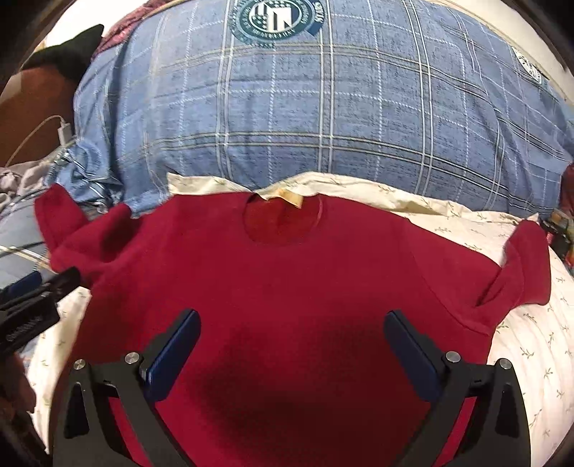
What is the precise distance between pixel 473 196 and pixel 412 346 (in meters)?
0.330

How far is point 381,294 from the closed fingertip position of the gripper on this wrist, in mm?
90

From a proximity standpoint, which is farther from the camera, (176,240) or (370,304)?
(176,240)

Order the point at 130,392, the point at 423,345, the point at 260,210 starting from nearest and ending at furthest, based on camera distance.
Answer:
the point at 130,392, the point at 423,345, the point at 260,210

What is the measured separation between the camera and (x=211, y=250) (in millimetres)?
203

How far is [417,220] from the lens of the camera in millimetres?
258

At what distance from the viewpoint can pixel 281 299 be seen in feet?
0.569

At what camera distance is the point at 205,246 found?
0.204m

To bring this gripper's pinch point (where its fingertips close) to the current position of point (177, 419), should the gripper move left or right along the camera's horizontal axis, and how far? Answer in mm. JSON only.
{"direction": "left", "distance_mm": 74}

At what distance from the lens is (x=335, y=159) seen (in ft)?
0.926

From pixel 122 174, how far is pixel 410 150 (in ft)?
1.656

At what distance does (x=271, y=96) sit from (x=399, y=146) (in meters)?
0.193

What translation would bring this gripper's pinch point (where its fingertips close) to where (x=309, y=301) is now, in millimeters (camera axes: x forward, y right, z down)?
(44, 15, 8)

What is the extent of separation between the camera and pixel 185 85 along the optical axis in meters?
0.258

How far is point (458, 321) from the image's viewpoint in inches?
5.75

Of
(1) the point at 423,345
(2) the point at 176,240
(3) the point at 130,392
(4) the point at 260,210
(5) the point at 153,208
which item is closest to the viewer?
(3) the point at 130,392

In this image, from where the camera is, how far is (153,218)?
0.752ft

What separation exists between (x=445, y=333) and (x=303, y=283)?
0.135 meters

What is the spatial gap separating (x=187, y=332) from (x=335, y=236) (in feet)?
0.566

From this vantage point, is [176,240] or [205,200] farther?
[205,200]

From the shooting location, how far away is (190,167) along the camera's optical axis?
1.008 ft

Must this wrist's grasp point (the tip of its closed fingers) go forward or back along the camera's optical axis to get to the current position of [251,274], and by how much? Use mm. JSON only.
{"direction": "forward", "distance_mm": 60}

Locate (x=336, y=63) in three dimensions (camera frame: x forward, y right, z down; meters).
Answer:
(0.228, 0.065, -0.256)

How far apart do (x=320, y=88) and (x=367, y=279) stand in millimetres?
255

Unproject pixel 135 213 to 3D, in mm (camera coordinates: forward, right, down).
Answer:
(355, -306, -63)

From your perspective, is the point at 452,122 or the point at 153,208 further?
the point at 153,208

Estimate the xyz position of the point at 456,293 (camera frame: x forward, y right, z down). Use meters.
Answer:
(0.167, 0.163, 0.047)
